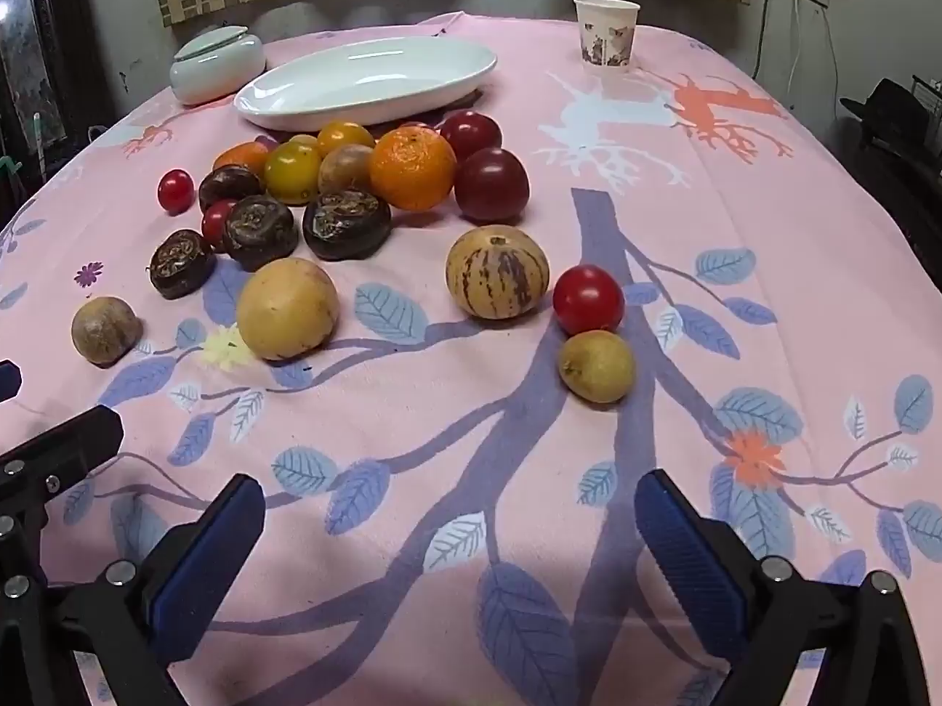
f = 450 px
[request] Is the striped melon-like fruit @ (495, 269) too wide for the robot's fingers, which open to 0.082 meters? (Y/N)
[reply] N
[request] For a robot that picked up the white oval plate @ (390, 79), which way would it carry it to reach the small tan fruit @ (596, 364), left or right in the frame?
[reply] right
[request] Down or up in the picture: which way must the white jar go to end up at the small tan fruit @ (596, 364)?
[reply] down
